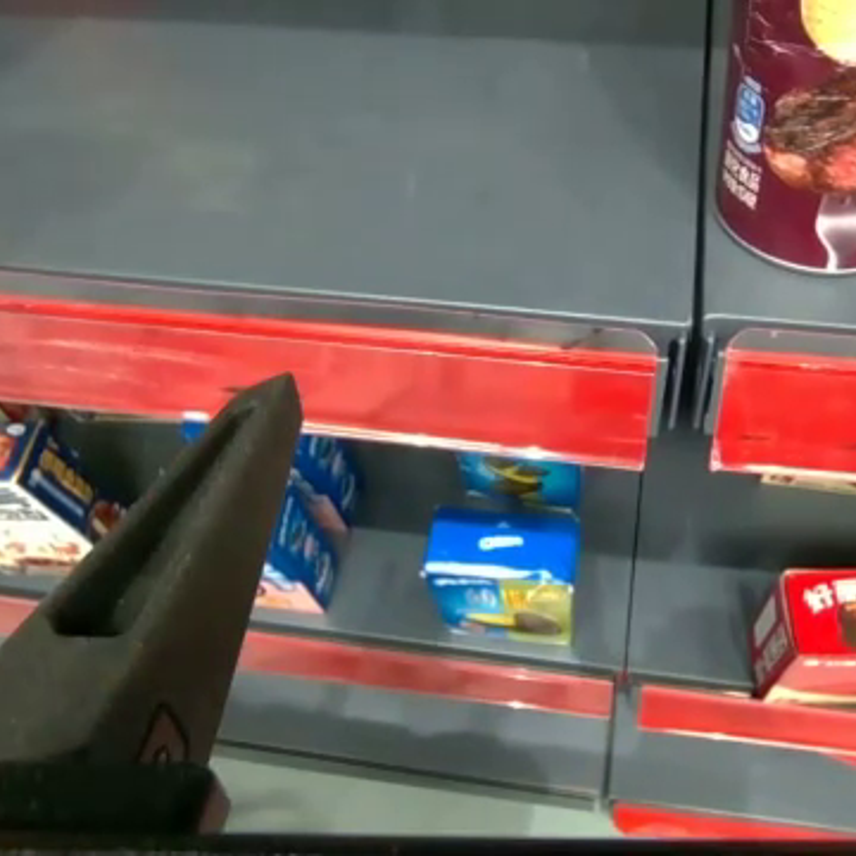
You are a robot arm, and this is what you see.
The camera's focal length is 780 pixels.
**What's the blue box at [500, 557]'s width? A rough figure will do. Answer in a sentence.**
I'd say 10 cm.

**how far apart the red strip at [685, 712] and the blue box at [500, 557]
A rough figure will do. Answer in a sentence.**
My estimate is 20 cm.

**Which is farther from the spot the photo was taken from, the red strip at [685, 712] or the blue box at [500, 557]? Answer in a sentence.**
That would be the red strip.

